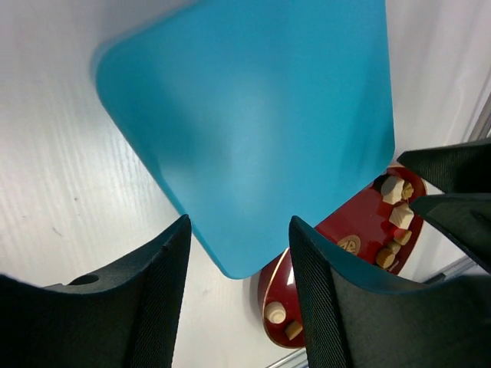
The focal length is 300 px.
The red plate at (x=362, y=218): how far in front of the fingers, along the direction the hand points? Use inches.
5.9 inches
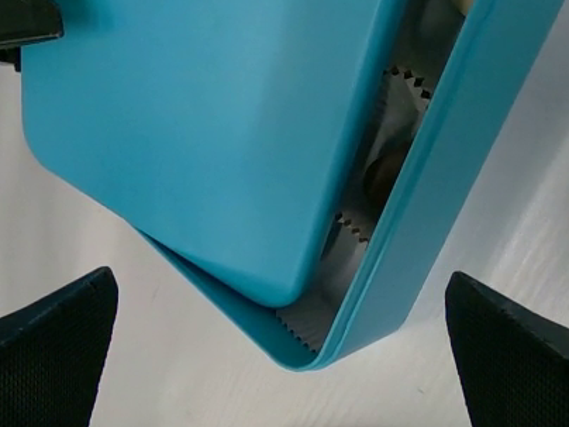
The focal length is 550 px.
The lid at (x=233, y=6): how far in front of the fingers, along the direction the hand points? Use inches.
4.2 inches
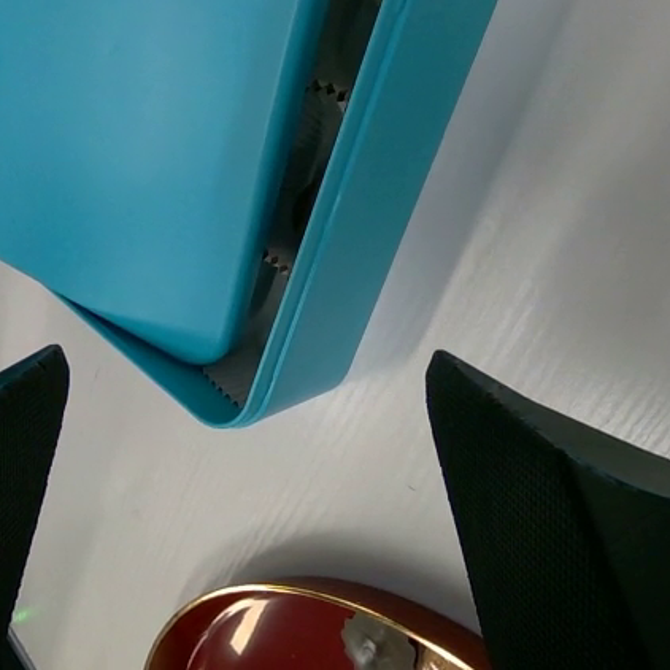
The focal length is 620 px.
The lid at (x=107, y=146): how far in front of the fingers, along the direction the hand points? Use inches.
3.7 inches
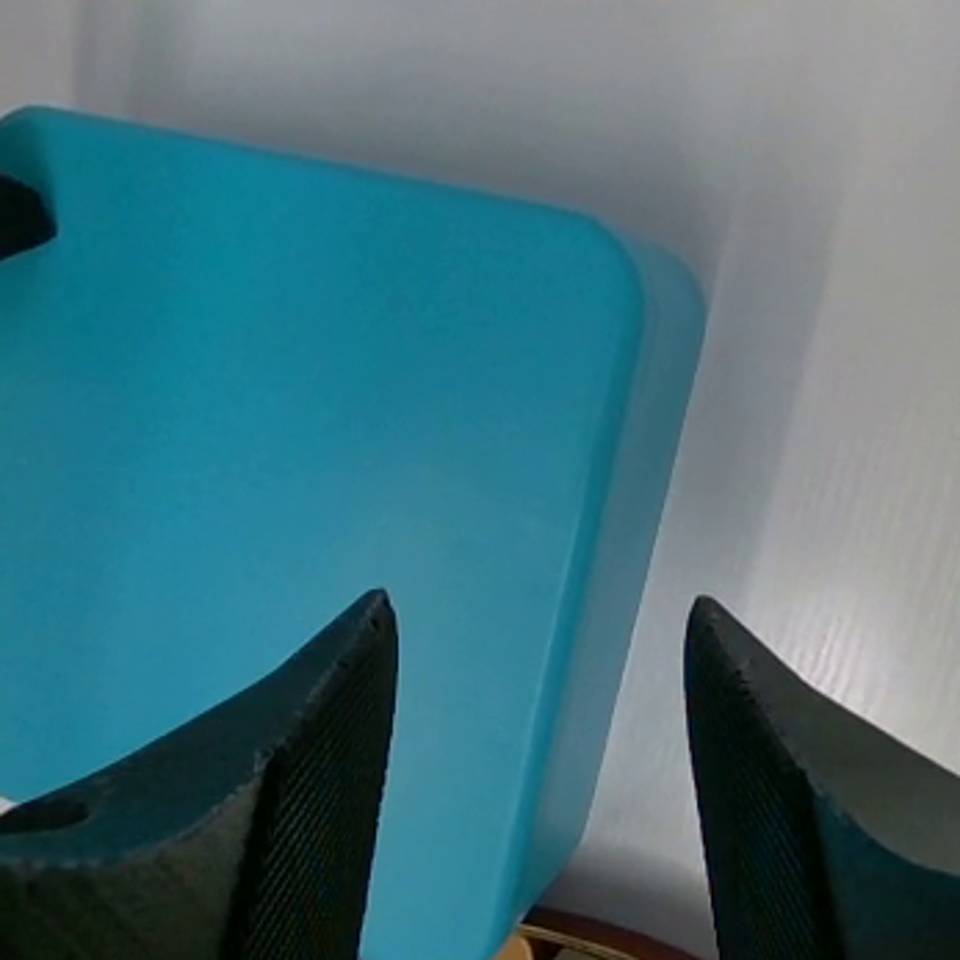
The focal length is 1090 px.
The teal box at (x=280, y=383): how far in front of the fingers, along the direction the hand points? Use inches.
3.8 inches
